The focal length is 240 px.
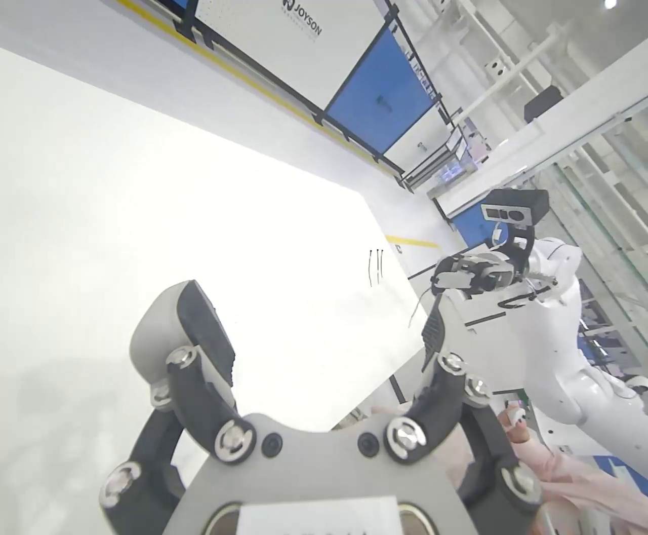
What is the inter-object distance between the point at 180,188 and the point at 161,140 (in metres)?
0.096

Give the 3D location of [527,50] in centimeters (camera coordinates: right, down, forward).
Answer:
(338.8, -384.1, 354.9)

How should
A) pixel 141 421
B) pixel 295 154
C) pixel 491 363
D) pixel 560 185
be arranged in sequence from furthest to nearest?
pixel 560 185 > pixel 295 154 > pixel 491 363 > pixel 141 421

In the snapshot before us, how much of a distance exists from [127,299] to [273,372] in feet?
0.641

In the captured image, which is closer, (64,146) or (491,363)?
(64,146)

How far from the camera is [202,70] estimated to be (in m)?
1.536

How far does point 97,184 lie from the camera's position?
27.5cm

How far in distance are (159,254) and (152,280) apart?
0.038 m

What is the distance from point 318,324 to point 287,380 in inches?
4.81

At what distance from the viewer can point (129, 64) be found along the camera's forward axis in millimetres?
1181

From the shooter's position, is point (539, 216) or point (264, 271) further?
point (264, 271)

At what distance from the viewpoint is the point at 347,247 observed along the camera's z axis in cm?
62.4

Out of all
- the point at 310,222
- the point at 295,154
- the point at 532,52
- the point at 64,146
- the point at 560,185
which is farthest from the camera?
the point at 560,185

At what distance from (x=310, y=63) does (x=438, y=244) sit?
2.713m

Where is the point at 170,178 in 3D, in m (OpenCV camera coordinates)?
(-0.231, -0.161, 0.348)

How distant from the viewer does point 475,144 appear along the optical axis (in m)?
3.552

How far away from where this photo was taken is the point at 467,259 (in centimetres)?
34.8

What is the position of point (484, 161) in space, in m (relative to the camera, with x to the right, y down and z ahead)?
(2.545, -1.901, 3.503)

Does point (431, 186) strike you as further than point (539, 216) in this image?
Yes

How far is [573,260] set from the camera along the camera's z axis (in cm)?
35.5

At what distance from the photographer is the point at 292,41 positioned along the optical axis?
1.793 metres

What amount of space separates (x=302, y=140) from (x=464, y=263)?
7.074 feet

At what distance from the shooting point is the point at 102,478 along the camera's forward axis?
18.0 centimetres
